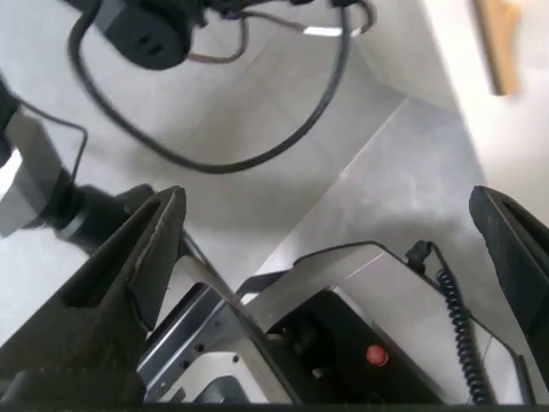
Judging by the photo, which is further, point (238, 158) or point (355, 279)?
point (238, 158)

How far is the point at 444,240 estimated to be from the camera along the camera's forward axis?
2.372 ft

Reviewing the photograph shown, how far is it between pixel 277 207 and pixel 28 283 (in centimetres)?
51.4

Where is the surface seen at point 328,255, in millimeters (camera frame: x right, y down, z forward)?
(96, 87, 657)

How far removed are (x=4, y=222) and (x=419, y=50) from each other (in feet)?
2.167

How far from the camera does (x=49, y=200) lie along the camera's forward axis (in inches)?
19.32

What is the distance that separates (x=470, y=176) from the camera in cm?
73.9

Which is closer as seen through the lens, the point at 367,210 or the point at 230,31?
the point at 230,31

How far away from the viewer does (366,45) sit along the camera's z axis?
76.5 cm

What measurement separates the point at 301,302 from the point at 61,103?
485mm

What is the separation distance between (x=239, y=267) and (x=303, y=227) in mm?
193

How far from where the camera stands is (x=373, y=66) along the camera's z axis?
0.810m

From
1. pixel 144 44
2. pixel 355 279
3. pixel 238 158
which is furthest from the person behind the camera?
pixel 238 158

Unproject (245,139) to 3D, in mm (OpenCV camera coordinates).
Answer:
(-57, -135, 770)

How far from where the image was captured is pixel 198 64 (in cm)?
64.7

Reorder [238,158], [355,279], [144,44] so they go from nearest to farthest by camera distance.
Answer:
[144,44] < [355,279] < [238,158]

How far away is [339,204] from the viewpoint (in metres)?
0.923

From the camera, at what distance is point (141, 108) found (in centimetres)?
64.7

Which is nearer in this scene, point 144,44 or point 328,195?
point 144,44

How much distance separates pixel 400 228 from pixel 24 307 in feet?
2.453

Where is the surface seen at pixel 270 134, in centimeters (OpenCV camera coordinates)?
(-0.7, -14.9, 79.1)

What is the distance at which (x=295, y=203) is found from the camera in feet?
3.084

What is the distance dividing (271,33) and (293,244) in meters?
0.508
